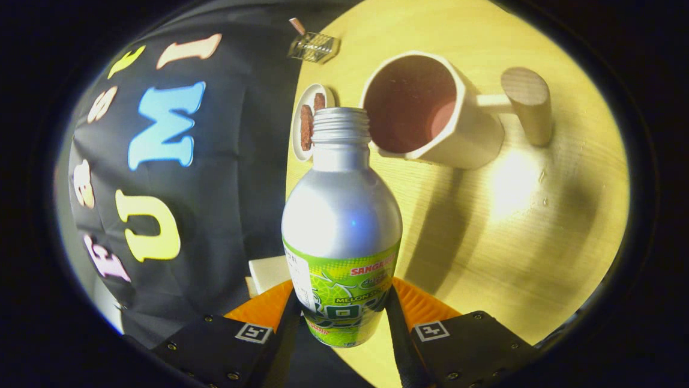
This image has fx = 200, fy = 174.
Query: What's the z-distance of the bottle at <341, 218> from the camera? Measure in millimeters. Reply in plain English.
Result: In this image, the depth of the bottle at <341, 218> is roughly 79 mm.
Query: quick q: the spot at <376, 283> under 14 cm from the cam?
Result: yes
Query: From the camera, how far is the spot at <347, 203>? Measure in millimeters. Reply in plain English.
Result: The spot at <347, 203> has a depth from the camera of 81 mm.
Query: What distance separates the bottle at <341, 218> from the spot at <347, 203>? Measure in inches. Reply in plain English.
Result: The real-world distance between the bottle at <341, 218> and the spot at <347, 203> is approximately 0.3 in.
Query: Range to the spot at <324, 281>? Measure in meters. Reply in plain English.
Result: Relative to the camera, the spot at <324, 281> sits at a depth of 0.085 m.
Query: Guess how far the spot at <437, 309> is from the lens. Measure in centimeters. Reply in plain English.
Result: The spot at <437, 309> lies at roughly 8.4 cm from the camera.
